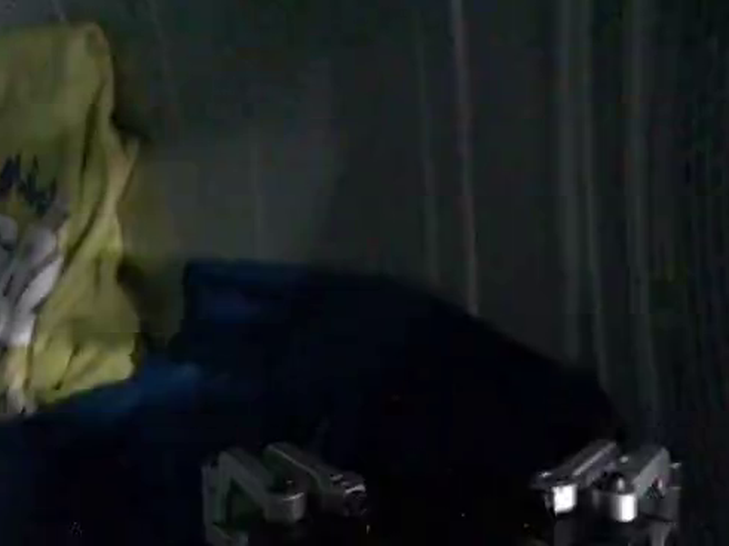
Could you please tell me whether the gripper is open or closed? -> The gripper is open, with its two sides held well apart.
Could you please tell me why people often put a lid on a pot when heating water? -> A lid keeps heat in, so the water boils sooner.
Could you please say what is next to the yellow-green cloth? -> A dark blue cloth is next to the yellow-green cloth.
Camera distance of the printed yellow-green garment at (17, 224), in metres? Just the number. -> 0.310
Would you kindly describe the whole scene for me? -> The scene is dimly lit, with a yellow-green printed cloth on the left and a dark blue cloth in the middle. They lie on a dark grey surface with pale stripes. Metallic gripper parts are visible along the bottom edge.
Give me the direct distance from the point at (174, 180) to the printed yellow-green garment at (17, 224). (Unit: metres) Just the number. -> 0.102
